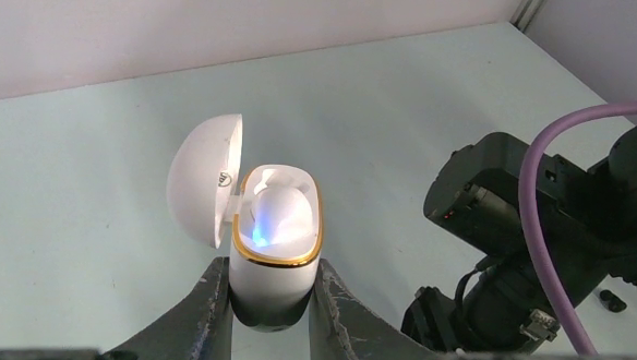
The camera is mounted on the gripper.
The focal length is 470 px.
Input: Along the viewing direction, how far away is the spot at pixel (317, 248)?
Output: about 11.7 centimetres
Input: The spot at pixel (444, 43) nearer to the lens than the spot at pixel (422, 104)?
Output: no
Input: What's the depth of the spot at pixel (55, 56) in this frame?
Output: about 54.7 centimetres
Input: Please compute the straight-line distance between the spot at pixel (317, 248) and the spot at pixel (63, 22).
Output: about 53.9 centimetres
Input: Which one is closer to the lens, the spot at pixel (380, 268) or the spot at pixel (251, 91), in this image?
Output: the spot at pixel (380, 268)
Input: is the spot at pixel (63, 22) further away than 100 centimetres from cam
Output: no
